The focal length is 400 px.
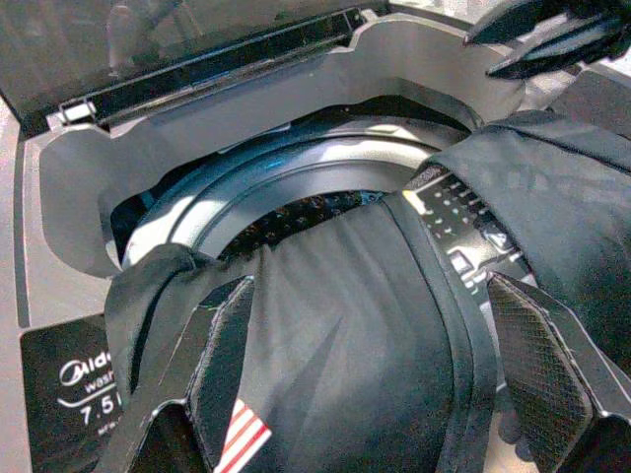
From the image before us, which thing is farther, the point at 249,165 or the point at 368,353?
the point at 249,165

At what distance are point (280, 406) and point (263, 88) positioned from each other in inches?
14.80

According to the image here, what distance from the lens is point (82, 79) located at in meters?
0.391

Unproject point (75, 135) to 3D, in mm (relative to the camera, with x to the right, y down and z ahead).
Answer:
(-225, -90, 369)

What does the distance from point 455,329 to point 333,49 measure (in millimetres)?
387

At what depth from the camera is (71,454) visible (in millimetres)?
165

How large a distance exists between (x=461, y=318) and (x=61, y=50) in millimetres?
420

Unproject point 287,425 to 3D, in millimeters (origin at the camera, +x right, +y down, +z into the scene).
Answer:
(-13, 84, 170)

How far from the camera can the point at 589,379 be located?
0.217 ft

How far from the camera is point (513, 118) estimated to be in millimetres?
278

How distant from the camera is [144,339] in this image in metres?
0.192

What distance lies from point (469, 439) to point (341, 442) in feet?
0.253

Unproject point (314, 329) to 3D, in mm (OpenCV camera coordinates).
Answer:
(-1, 47, 193)

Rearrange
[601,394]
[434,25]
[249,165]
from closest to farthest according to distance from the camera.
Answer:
1. [601,394]
2. [434,25]
3. [249,165]

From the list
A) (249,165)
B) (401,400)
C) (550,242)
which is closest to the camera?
(401,400)

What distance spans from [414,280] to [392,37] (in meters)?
0.368

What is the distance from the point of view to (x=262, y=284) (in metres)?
0.209

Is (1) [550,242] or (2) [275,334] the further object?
(1) [550,242]

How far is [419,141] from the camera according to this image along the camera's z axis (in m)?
0.512

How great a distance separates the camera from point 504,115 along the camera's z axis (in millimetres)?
362

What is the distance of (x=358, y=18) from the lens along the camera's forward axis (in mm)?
480

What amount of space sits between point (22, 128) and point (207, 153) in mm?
175

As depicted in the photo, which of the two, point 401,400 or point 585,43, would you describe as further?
point 585,43
